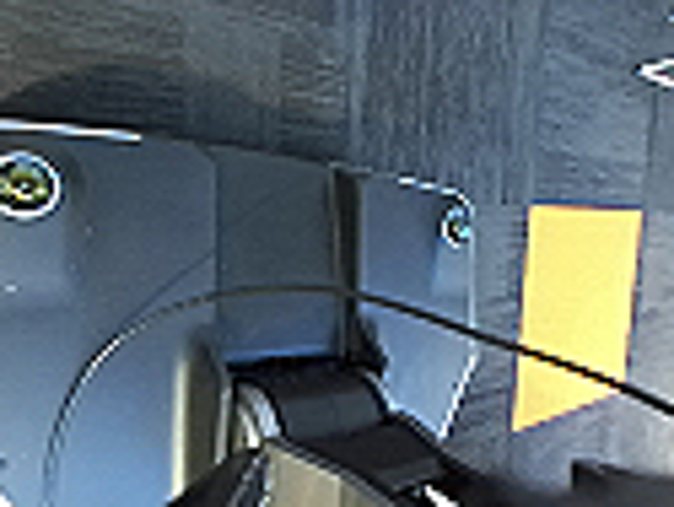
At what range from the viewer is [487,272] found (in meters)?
1.24

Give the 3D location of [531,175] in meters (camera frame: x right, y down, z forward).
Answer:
(0.522, -0.210, 1.315)

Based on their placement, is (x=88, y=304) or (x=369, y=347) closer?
(x=88, y=304)

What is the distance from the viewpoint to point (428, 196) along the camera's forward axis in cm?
70.3

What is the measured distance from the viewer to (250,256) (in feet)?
1.87

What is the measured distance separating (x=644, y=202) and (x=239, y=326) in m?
1.70

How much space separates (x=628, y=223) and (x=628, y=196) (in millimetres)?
92

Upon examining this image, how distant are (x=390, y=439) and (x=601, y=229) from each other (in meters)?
1.38

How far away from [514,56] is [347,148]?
0.58m

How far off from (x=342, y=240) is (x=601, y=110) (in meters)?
1.25

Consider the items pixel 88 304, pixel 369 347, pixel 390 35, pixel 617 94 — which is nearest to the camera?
pixel 88 304

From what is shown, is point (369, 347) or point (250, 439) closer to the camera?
point (250, 439)

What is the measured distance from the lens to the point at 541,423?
4.813ft

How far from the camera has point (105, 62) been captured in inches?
26.94

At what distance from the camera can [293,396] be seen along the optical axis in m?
0.48

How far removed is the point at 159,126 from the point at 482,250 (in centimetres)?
82.0

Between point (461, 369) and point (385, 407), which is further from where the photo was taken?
point (461, 369)

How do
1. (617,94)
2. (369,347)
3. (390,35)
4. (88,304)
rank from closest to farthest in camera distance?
(88,304) < (369,347) < (390,35) < (617,94)

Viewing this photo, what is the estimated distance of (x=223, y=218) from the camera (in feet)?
1.83

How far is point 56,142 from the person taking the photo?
1.398 ft

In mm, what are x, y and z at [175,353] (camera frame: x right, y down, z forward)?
(-162, 100, 479)

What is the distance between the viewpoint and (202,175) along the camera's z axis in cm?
50.7

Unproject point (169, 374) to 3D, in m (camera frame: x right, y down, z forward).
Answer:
(-0.166, 0.121, 0.474)
